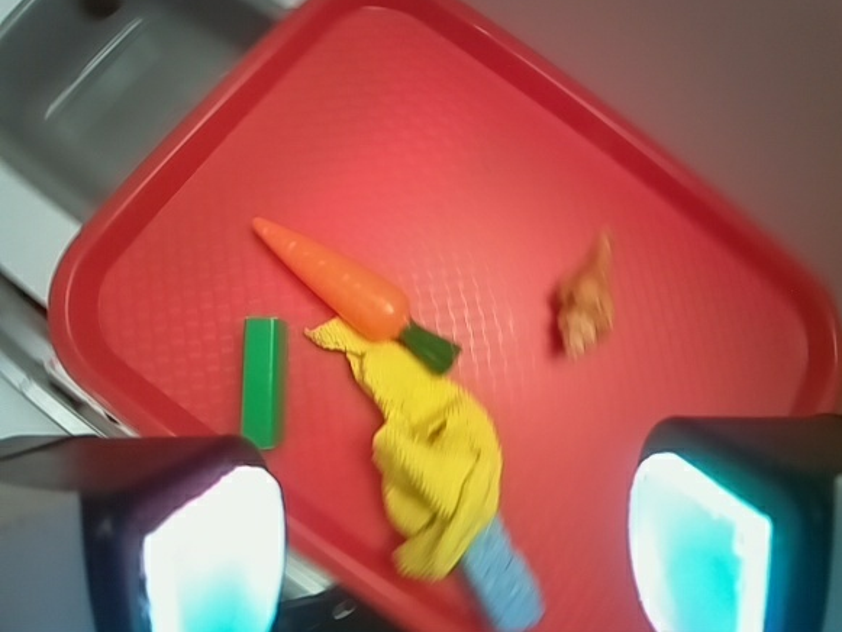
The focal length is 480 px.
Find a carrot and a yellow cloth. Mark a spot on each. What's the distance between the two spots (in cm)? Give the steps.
Carrot: at (336, 280), depth ≈ 25.3 cm
Yellow cloth: at (429, 457), depth ≈ 23.8 cm
Difference in the image plane ≈ 10.2 cm
Depth difference = 25.3 − 23.8 = 1.5 cm
Straight-line distance = √(difference in the image plane² + depth difference²) = √(10.2² + 1.5²) = 10.3 cm
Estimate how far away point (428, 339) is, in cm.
25.8
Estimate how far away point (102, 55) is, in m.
0.274
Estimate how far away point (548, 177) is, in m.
0.307
